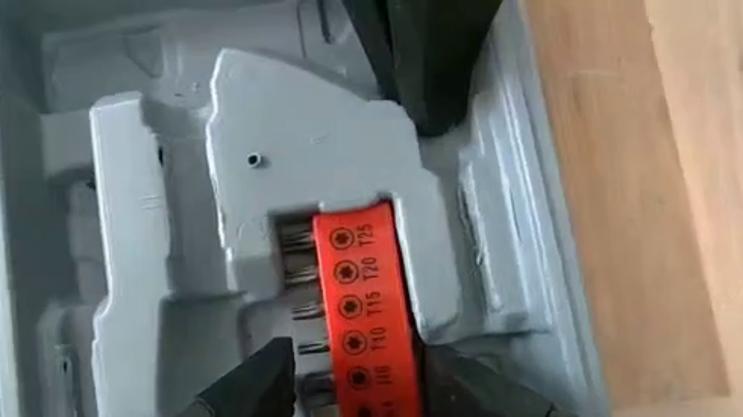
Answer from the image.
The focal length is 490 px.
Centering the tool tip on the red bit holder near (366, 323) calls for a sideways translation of 1 millimetre right.
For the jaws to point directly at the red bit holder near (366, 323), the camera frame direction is up.
